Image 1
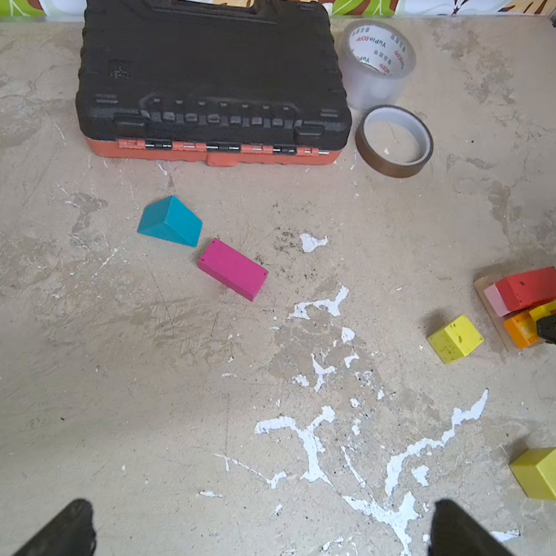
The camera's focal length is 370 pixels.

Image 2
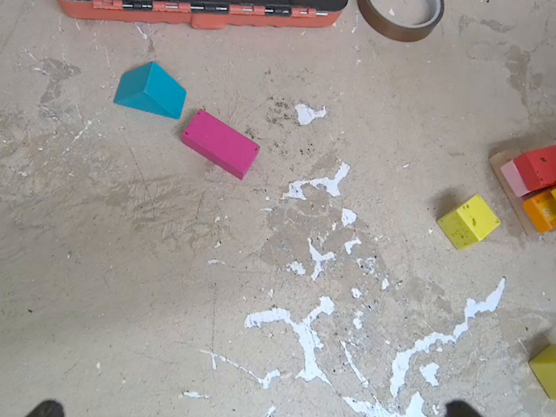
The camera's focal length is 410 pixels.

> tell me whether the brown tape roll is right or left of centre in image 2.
right
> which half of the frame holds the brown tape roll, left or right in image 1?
right
